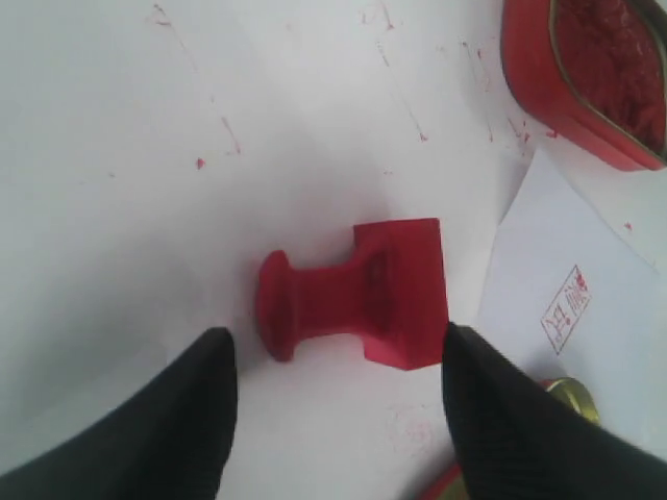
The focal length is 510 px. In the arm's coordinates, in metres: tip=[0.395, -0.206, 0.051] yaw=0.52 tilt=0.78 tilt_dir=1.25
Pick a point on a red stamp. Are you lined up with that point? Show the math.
Red stamp: at (360, 297)
Spot straight below the gripper: (278, 352)
Error right in the picture ≈ 0.025 m
Error up in the picture ≈ 0.015 m
Picture right, in the arm's axes = (cos(yaw), sin(yaw)) = (cos(0.52), sin(0.52)) = (0.868, 0.497)
Picture up, in the arm's axes = (-sin(yaw), cos(yaw)) = (-0.497, 0.868)
Move = error right × picture right + error up × picture up = 0.025 × (0.868, 0.497) + 0.015 × (-0.497, 0.868) = (0.014, 0.025) m
Goal = tip + move = (0.395, -0.206) + (0.014, 0.025) = (0.409, -0.181) m
Length of the move = √(0.014² + 0.025²) = 0.029 m
Lined up (within 0.02 m)? 0.029 ≥ 0.02, so no
